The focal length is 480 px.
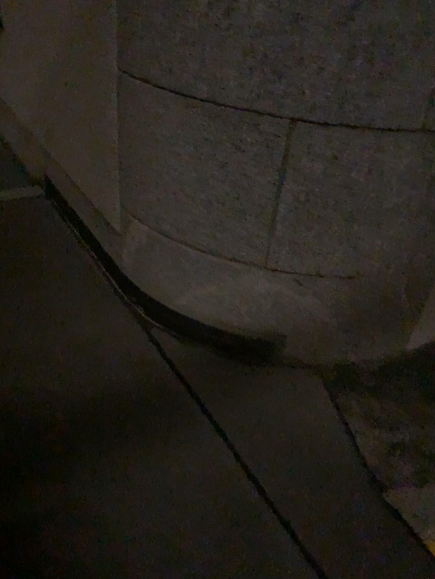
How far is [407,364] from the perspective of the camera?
199 cm

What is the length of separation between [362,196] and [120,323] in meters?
1.10

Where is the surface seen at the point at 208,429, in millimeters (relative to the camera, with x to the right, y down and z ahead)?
(-28, 497, 1623)

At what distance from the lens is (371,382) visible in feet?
6.18

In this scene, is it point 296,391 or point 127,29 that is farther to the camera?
point 296,391

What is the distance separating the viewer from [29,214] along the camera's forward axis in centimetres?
265

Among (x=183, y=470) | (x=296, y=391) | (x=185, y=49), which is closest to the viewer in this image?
(x=185, y=49)

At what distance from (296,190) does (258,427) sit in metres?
0.81

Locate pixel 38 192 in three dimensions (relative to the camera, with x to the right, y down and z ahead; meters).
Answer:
(-1.06, -0.54, 2.87)

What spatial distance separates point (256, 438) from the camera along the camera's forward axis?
1608 millimetres

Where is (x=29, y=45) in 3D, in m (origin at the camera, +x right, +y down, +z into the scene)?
(-0.97, -1.23, 2.47)

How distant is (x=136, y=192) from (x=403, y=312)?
1137 millimetres

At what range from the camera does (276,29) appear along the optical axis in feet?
4.09

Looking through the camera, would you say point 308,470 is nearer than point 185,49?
No

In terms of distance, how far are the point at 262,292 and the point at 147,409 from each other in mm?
581

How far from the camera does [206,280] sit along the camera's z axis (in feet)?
5.84

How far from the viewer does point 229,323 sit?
185 cm

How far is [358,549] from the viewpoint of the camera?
4.40 ft

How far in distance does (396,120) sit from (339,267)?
19.8 inches

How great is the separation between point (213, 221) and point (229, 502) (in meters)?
0.89

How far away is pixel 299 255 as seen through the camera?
162 centimetres

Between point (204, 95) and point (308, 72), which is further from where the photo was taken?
point (204, 95)

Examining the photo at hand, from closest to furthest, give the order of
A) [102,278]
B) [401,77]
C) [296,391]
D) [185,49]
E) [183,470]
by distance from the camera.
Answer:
[401,77] → [185,49] → [183,470] → [296,391] → [102,278]
